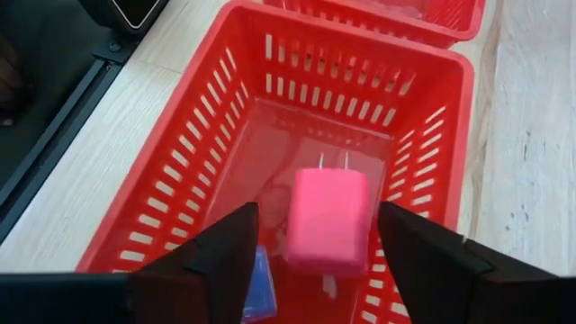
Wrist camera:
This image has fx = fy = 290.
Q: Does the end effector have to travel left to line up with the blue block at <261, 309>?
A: Yes.
